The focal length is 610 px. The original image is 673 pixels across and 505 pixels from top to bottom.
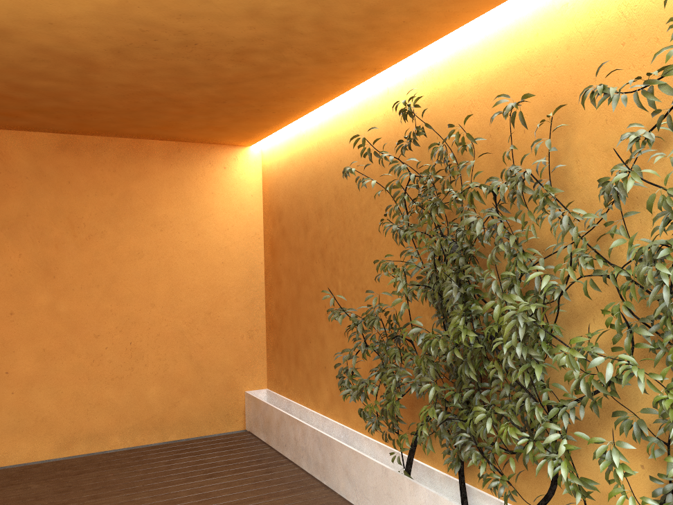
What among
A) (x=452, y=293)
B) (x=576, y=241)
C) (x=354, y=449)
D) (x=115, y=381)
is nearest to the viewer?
(x=576, y=241)

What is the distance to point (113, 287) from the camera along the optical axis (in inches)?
233

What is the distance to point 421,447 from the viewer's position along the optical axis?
4.01 meters

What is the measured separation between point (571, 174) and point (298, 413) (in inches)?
148

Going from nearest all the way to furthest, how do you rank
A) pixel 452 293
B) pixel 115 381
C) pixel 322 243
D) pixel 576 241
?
pixel 576 241 → pixel 452 293 → pixel 322 243 → pixel 115 381

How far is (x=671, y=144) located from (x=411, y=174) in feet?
5.11

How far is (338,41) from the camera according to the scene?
11.7 feet

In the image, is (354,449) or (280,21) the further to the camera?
(354,449)

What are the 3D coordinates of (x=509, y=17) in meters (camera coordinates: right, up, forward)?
(0.91, 1.24, 3.23)

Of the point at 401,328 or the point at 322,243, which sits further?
the point at 322,243

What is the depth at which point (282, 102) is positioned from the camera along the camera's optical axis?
4852mm

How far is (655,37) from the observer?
2483mm

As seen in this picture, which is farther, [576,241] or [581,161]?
[581,161]

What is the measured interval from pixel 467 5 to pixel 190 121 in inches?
119

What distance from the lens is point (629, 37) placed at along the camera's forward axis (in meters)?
2.59

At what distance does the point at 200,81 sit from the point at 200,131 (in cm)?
161

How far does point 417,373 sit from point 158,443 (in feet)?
12.2

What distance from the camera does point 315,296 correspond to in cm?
546

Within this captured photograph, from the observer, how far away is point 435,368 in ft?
10.4

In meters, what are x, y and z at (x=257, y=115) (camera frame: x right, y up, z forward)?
(-0.68, 1.17, 5.25)

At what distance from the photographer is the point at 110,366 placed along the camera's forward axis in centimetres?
589

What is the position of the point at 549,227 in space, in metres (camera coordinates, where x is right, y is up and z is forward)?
(1.04, 0.12, 3.00)

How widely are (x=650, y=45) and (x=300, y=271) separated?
3.76 m
